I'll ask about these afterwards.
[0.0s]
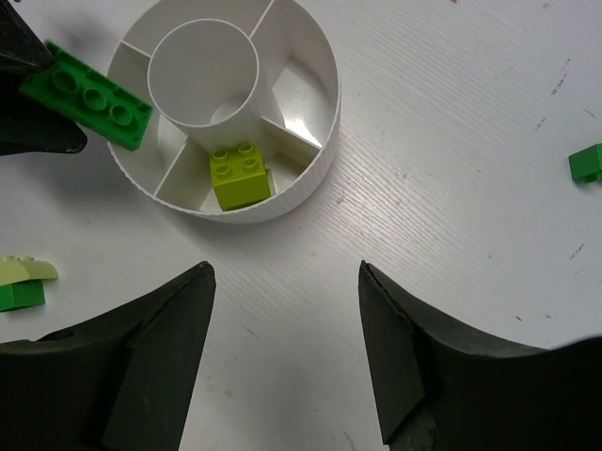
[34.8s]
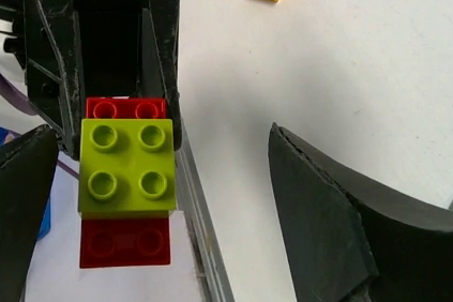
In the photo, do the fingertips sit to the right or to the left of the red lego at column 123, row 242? right
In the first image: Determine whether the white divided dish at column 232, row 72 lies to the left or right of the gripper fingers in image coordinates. left
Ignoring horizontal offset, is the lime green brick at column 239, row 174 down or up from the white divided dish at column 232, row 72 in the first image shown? down
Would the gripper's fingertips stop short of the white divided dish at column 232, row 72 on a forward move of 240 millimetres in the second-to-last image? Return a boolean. false
